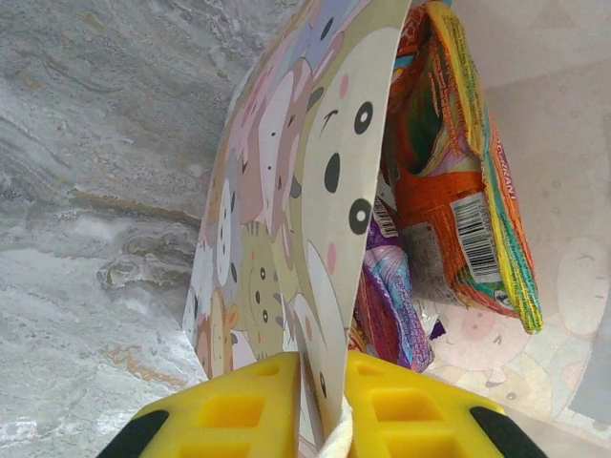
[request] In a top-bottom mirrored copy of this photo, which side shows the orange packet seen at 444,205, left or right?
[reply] right
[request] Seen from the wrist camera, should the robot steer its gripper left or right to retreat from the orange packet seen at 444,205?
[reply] left
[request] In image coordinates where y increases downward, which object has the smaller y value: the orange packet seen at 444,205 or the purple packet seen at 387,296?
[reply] the orange packet
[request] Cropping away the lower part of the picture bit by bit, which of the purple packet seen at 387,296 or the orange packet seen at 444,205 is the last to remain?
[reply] the orange packet
